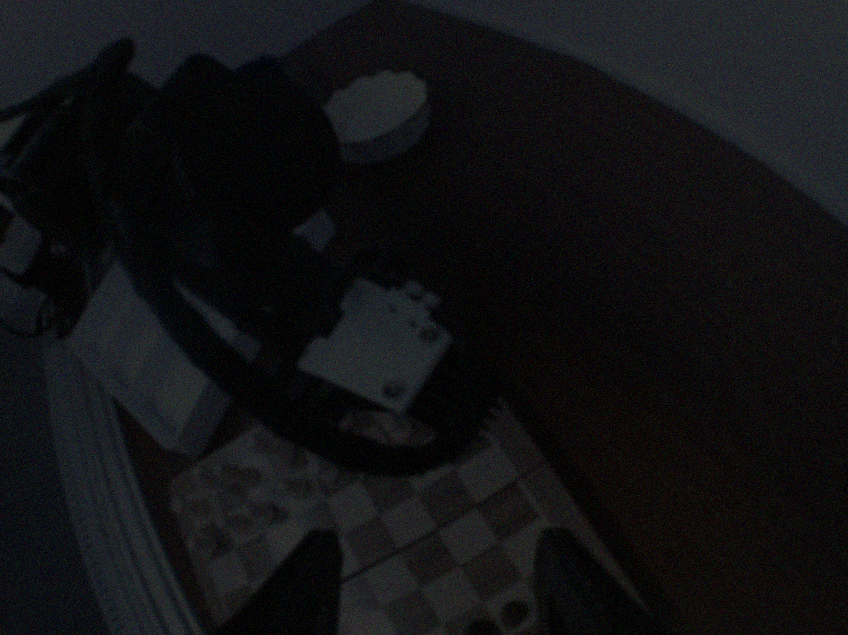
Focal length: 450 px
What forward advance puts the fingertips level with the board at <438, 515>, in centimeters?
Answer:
13.9 centimeters
